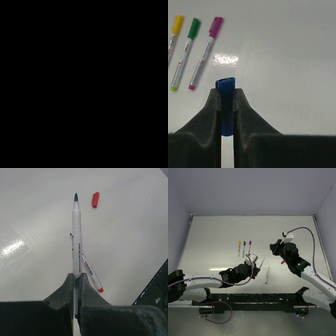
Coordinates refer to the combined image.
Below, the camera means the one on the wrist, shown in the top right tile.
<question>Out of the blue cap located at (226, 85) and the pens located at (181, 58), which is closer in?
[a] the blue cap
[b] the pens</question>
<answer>a</answer>
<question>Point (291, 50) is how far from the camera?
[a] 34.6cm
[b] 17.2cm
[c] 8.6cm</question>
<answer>a</answer>
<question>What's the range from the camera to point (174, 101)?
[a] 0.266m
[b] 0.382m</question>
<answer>b</answer>
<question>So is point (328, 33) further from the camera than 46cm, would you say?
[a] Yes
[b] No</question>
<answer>b</answer>
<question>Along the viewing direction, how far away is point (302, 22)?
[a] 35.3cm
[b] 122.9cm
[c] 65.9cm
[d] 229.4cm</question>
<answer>a</answer>
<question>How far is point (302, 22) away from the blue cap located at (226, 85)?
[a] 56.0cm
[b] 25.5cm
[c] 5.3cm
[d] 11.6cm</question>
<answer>b</answer>
